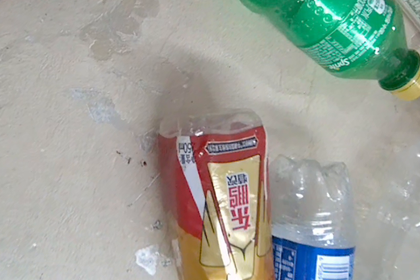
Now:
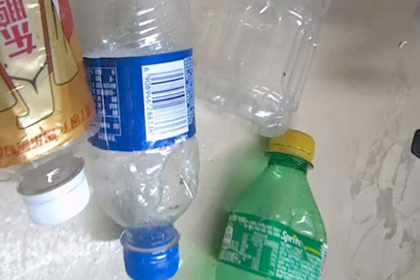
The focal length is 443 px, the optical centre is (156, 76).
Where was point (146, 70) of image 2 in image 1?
[320, 259]
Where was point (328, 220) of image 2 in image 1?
out of view
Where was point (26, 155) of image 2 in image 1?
out of view
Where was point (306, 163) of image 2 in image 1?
out of view
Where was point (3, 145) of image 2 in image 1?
out of view
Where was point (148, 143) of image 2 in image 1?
out of view
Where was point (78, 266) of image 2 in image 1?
out of view
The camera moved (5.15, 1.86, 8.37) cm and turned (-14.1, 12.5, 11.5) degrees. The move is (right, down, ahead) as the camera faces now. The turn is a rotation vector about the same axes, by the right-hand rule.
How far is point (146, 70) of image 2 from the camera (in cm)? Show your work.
In image 1: (320, 259)
Lens distortion: small, but non-square pixels can throw off triangulation
Estimated depth ≈ 20.0 cm
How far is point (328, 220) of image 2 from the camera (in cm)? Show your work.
In image 1: out of view, so can't triangulate
Estimated depth ≈ 35.9 cm
